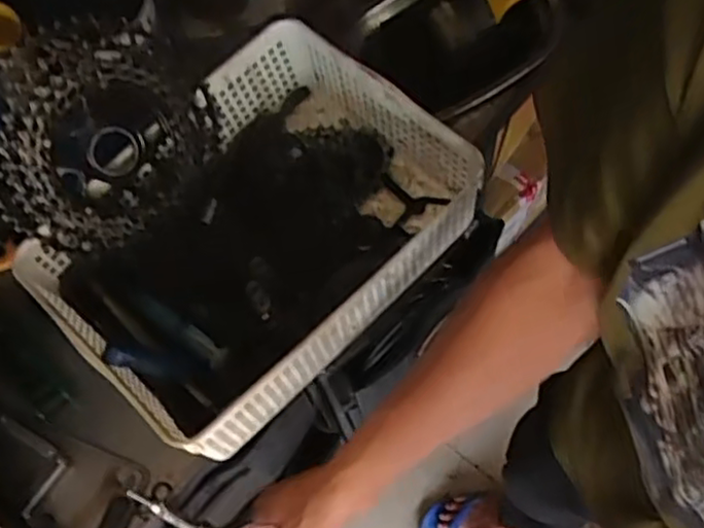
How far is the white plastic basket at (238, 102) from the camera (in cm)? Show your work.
Edge pixels: (104, 380), (407, 95)
Physical span ≈ 35.1 cm
Span in pixels = √((407 − 104)² + (380 − 95)²) = 416 px
Focal length ≈ 700 px
Depth = focal length × physical span ÷ span in pixels = 700 × 35.1 ÷ 416 = 59.1 cm
